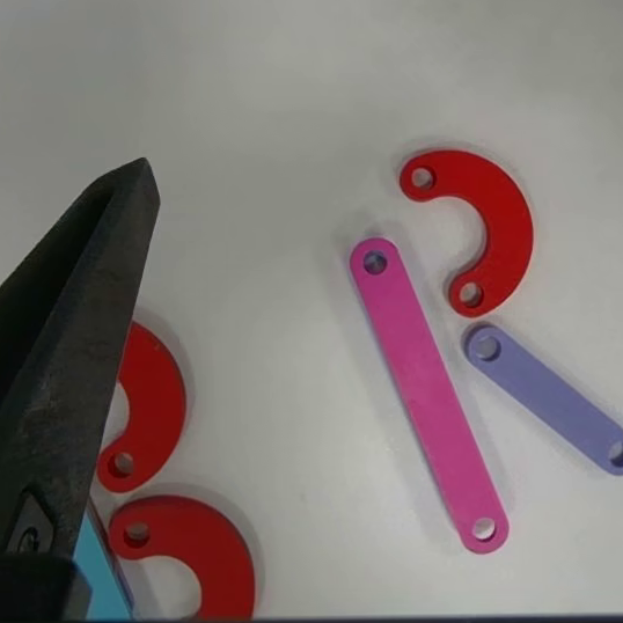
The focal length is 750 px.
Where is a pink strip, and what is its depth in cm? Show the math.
Location: (388, 299)
Edge pixels: (365, 240), (491, 550)
Size in the image = √((491 − 365)² + (550 − 240)²) = 335 px
True size ≈ 13.1 cm
Distance = focal length × true size / size in the image = 750 × 13.1 / 335 = 29.3 cm
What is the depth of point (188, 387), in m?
0.292
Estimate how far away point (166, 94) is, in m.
0.296
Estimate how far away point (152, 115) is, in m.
0.295
